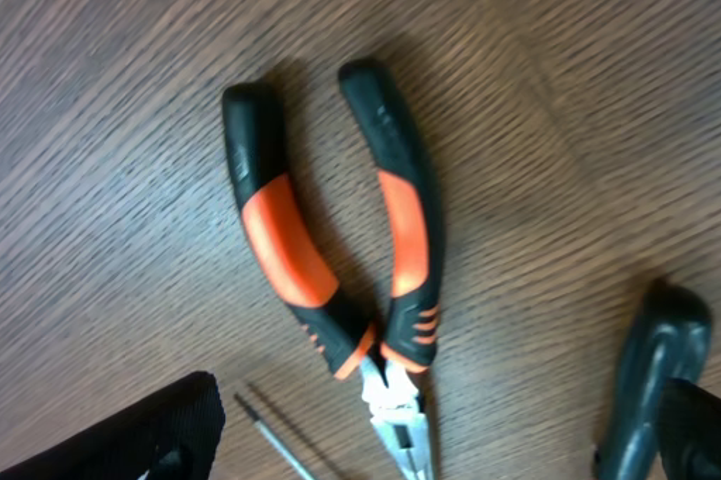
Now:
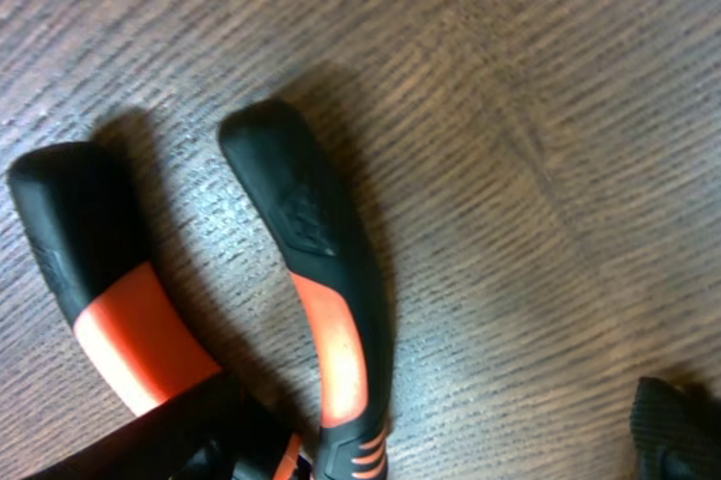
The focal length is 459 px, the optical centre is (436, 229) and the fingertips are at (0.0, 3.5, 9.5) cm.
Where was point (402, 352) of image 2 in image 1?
[451, 253]
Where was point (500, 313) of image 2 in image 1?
[523, 220]
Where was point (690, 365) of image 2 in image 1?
[672, 265]
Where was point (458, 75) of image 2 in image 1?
[492, 40]
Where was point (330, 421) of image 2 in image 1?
[398, 291]
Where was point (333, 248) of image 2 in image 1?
[406, 154]
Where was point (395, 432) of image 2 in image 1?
[443, 323]
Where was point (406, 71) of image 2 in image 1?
[457, 38]
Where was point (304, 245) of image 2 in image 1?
[388, 151]
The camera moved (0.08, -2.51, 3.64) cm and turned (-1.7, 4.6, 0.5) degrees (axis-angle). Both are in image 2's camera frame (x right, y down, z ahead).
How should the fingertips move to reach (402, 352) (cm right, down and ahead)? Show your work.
Match in image 1: (451, 253)
Lens distortion: small
With the camera's turn undone = (451, 253) rotated by (1.7, -4.6, -0.5) degrees = (414, 239)
Disparity in y = 239 - 352 = -113 px
Pixels from centre = 239 - 229 = 10 px
Depth = (focal length × move down - pixels from centre × move ahead) / disparity = (459 × (-2.51) - 10 × 3.64) / (-113) = (-1152.09 - 36.4) / (-113) = -1188.49 / (-113) = 10.5 cm
Right of the camera = (x - centre x) × depth / focal length = (402 - 436) × 10.5 / 459 = -0.8 cm
Down from the camera = (y - centre y) × depth / focal length = (352 - 229) × 10.5 / 459 = 2.8 cm
From the fingertips = (right, down, depth) - fingertips = (-0.8, 2.8, 10.5) - (0.0, 3.5, 9.5) = (-0.8, -0.7, 1.0) cm
If I closed now, would that point be between the fingertips? maybe
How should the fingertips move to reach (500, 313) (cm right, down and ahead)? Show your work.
Match in image 1: (523, 220)
Lens distortion: small
With the camera's turn undone = (523, 220) rotated by (1.7, -4.6, -0.5) degrees = (485, 206)
Disparity in y = 206 - 313 = -107 px
Pixels from centre = 206 - 229 = -23 px
Depth = (focal length × move down - pixels from centre × move ahead) / disparity = (459 × (-2.51) - (-23) × 3.64) / (-107) = (-1152.09 - (-83.72)) / (-107) = -1068.37 / (-107) = 10.0 cm
Right of the camera = (x - centre x) × depth / focal length = (500 - 436) × 10.0 / 459 = 1.4 cm
Down from the camera = (y - centre y) × depth / focal length = (313 - 229) × 10.0 / 459 = 1.8 cm
From the fingertips = (right, down, depth) - fingertips = (1.4, 1.8, 10.0) - (0.0, 3.5, 9.5) = (1.4, -1.7, 0.5) cm
If I closed now, would that point be between the fingertips? maybe
